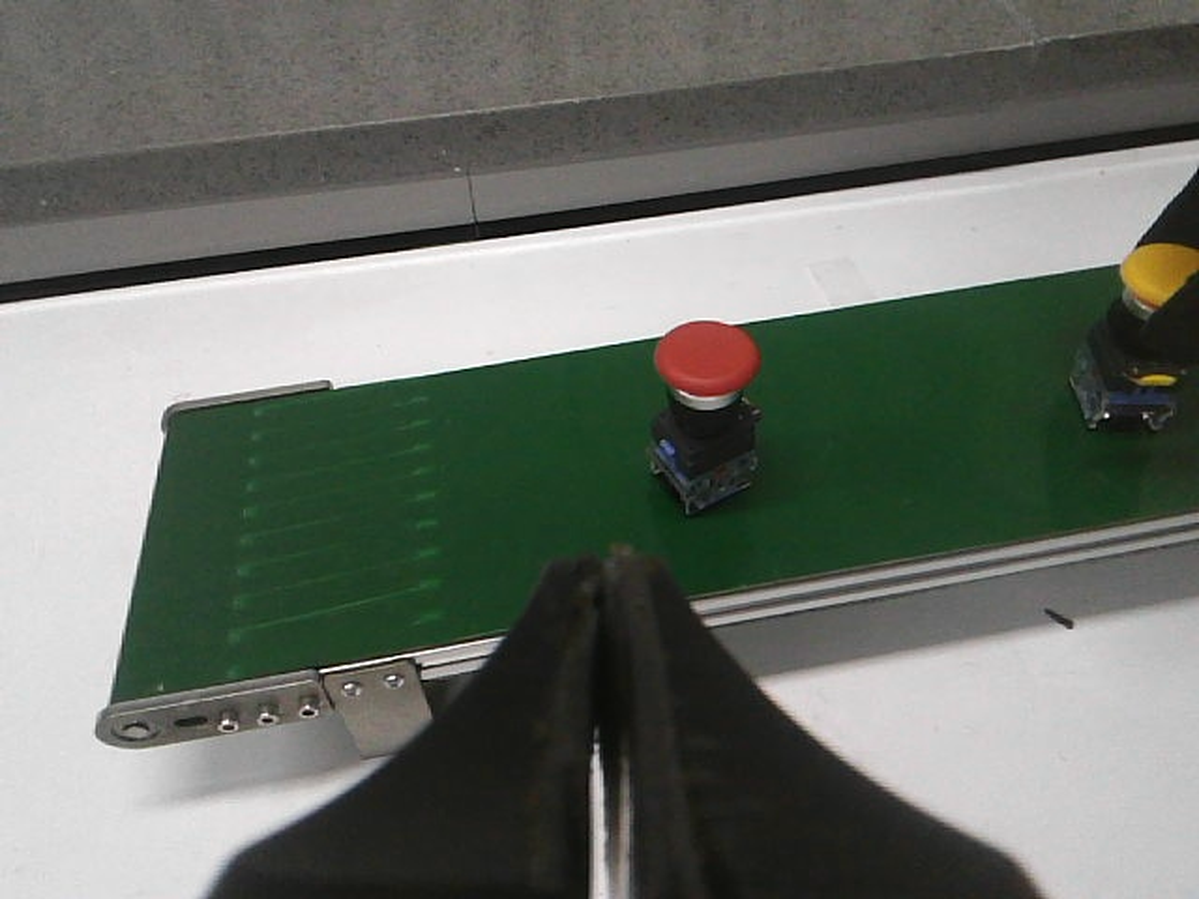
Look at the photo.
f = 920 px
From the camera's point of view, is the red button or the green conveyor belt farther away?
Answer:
The green conveyor belt.
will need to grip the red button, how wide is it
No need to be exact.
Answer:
~4 centimetres.
